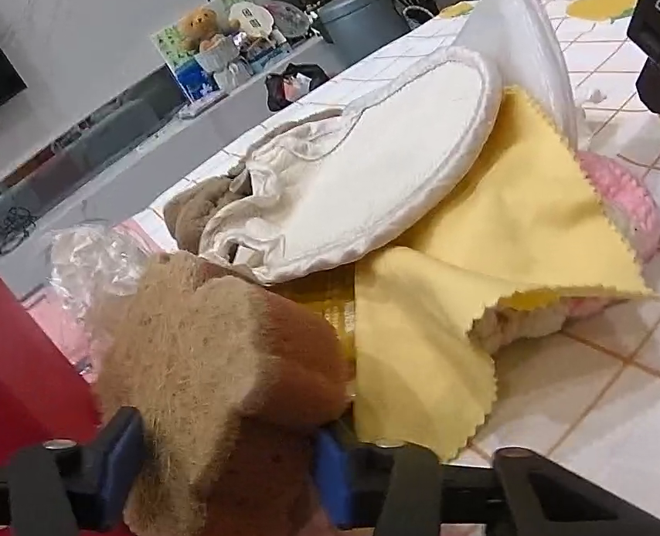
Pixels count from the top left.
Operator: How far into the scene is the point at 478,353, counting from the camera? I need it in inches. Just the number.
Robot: 6.2
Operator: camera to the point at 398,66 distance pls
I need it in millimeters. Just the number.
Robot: 510
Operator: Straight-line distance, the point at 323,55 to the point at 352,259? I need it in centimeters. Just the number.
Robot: 168.2
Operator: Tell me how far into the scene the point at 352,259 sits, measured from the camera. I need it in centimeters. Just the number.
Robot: 18.4
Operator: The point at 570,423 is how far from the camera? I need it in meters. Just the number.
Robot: 0.138
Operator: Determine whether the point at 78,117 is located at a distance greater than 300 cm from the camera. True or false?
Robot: False
